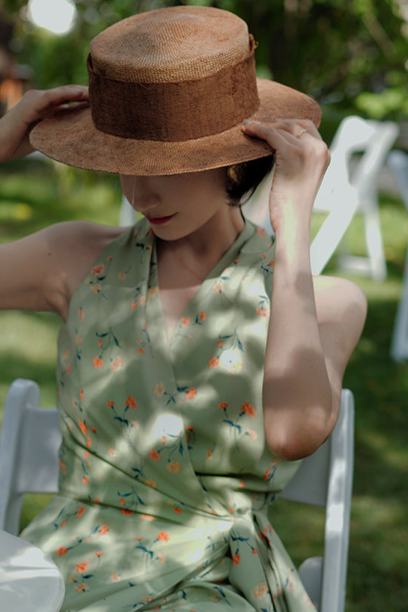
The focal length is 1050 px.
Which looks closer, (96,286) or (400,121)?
(96,286)

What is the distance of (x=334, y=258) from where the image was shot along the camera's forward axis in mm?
8327

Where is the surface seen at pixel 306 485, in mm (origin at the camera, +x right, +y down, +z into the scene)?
(192, 338, 1990)

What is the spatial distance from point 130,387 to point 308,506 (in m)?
2.49

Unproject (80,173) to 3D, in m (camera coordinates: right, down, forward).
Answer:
(-1.11, -1.19, 9.39)

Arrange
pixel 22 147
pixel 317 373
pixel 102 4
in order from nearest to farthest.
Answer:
1. pixel 317 373
2. pixel 22 147
3. pixel 102 4

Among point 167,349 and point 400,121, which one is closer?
point 167,349

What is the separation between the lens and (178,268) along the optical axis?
1.99m

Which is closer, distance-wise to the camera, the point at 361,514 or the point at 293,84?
the point at 361,514

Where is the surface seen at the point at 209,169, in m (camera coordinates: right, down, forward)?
(0.01, -0.23, 1.80)

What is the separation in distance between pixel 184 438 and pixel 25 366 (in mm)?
3713

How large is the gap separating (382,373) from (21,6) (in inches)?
168

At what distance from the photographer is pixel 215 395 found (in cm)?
183

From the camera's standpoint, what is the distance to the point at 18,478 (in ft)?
6.83

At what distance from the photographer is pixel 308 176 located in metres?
1.80

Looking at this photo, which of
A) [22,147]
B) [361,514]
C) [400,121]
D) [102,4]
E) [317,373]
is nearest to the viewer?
[317,373]

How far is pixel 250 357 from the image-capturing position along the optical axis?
1864 millimetres

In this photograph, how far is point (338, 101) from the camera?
842 cm

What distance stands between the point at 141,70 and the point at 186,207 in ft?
0.84

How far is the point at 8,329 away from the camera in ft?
19.8

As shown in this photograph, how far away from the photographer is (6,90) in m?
13.3

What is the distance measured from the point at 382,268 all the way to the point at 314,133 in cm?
626

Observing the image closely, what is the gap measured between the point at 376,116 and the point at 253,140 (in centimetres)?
676
